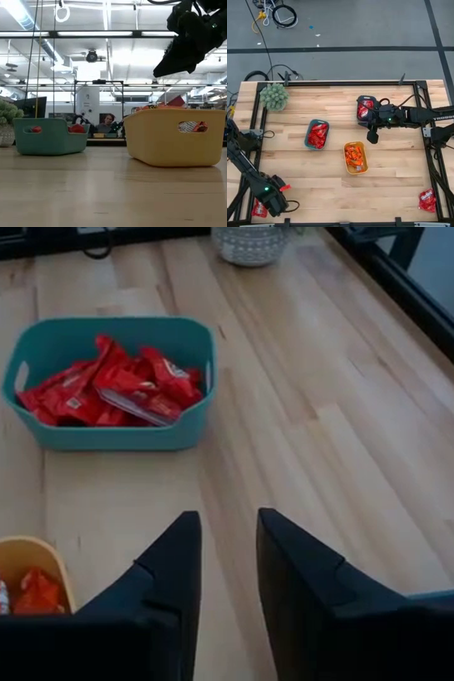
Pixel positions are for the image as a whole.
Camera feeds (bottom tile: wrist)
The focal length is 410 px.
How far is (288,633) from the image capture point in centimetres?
7.8

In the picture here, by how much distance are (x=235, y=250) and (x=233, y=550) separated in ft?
1.177

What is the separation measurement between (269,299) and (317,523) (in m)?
0.277

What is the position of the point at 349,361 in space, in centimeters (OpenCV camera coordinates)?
(11.7, -8.9, 41.2)

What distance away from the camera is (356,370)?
0.404m

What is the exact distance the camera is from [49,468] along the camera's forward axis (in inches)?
12.08

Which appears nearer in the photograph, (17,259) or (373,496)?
(373,496)

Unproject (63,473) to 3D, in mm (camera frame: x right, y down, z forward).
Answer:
(-127, 15, 306)

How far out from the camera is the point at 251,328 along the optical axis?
0.431m

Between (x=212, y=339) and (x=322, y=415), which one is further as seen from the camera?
(x=322, y=415)

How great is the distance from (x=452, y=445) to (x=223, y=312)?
0.253 m

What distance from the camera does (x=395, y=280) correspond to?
0.477m

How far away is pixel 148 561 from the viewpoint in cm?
7.3

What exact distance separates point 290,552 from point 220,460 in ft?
0.812

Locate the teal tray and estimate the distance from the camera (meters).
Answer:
(107, 416), 0.298 meters

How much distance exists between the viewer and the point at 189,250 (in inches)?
20.50

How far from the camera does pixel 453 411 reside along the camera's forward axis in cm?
38.0

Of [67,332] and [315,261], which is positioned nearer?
[67,332]
